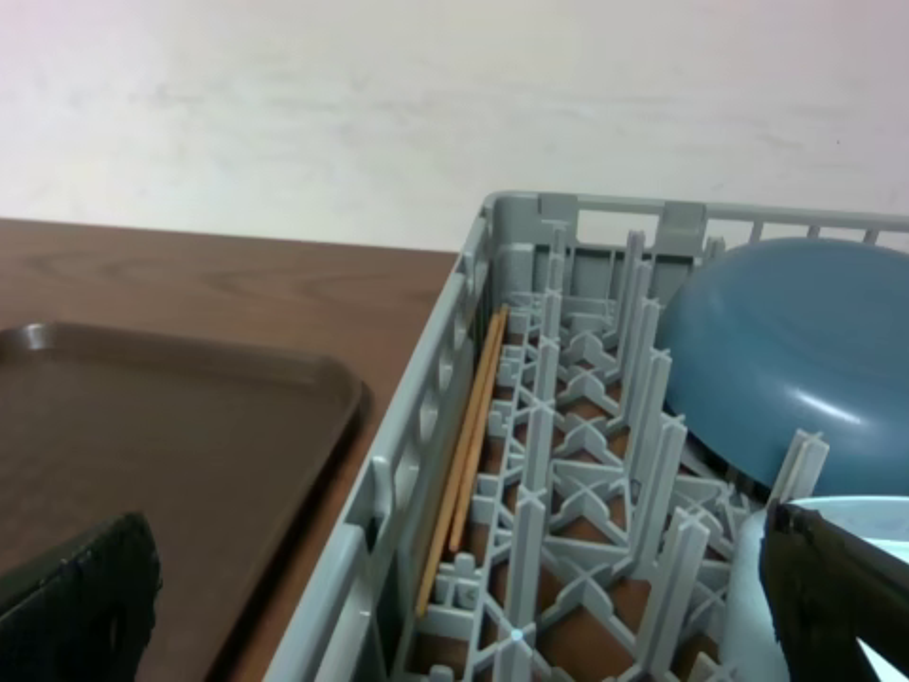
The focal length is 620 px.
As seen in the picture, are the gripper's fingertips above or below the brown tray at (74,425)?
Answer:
Below.
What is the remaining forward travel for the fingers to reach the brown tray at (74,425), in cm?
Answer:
25.4 centimeters.
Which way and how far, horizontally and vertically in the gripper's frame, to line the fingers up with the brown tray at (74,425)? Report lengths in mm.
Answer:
235 millimeters left, 138 millimeters down.
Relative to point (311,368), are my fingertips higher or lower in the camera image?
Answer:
Lower.
